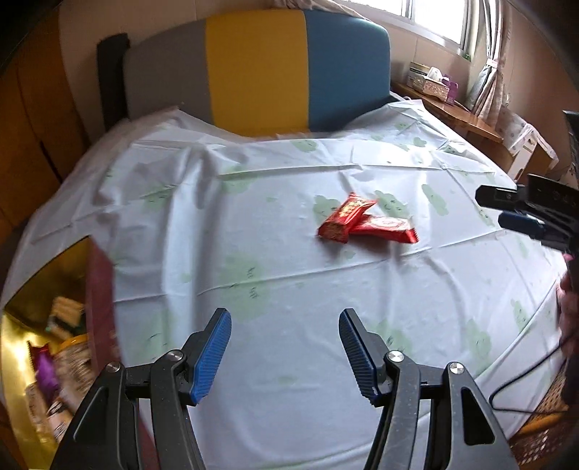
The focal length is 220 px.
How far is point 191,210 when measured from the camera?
0.264 metres

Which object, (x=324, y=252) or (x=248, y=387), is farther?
(x=324, y=252)

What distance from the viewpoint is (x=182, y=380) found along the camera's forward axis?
6.3cm

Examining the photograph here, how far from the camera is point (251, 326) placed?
181 mm

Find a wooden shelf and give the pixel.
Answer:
[452, 109]

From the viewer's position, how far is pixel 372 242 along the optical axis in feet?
0.779

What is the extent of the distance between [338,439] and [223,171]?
0.342 meters

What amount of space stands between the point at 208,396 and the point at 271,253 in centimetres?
14.8

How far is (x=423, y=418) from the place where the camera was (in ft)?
0.409

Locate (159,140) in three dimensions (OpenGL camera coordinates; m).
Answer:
(-0.269, 0.244, -0.381)

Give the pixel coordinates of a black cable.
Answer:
(525, 376)

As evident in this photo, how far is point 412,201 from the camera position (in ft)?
0.931

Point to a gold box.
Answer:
(22, 336)

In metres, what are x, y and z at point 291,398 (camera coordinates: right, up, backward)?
(0.006, -0.113, -0.146)

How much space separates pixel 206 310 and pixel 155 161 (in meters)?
0.319

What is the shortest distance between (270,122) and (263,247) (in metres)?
0.741

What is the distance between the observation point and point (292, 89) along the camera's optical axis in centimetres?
68.0

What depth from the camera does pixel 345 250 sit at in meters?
0.230

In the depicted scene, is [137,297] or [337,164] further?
[337,164]

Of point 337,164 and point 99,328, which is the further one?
point 337,164
